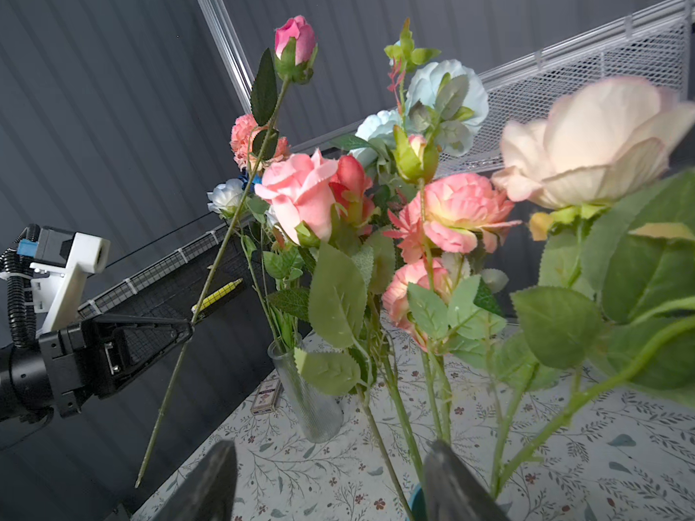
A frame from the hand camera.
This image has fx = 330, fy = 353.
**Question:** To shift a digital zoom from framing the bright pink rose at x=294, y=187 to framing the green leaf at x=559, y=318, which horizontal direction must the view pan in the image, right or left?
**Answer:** Right.

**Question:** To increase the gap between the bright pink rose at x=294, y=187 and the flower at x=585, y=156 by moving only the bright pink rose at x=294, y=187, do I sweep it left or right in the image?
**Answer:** Left.

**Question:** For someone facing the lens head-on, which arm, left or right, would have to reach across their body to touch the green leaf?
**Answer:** Right.

